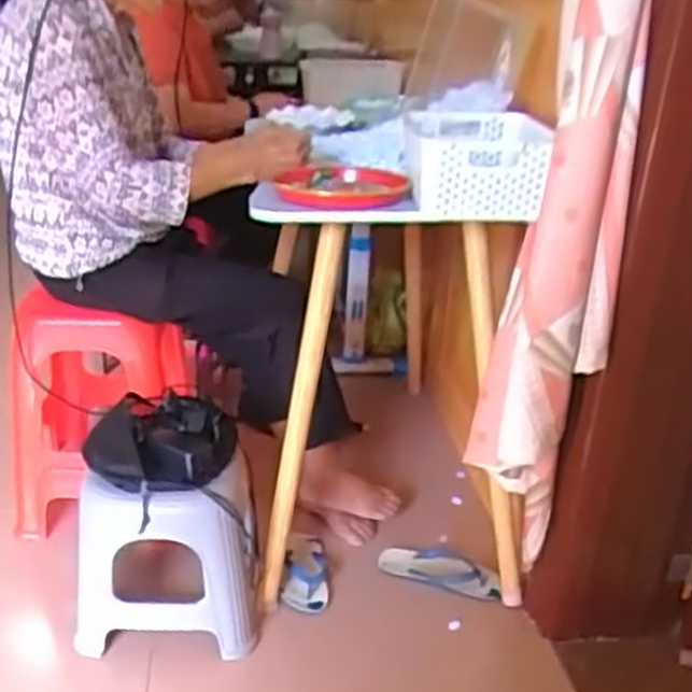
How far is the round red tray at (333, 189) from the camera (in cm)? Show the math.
Edge pixels: (272, 187), (411, 187)
True span: about 22.3 cm
Apparent span = 411 - 272 = 139 px
Focal length: about 860 px
Distance = focal length * true span / apparent span = 860 * 22.3 / 139 = 138.0 cm
